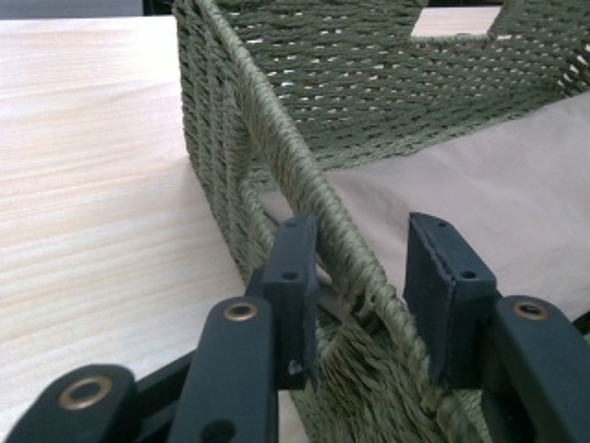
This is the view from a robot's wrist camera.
Which is the more distant of point (281, 320) and the cloth at (533, 185)?
Answer:
the cloth at (533, 185)
From point (388, 316), how far is point (568, 178)? Roughly is fine.
Answer:
around 0.23 meters
For my depth test, please say which of point (388, 316) and point (310, 93) is the farther object.
Answer:
point (310, 93)
Compare the depth of point (568, 178) and point (142, 323); which is closer to the camera?
Answer:
point (142, 323)
How far off is point (524, 102) from whoever took this picture? Roughly is fine.
Answer:
around 0.35 meters
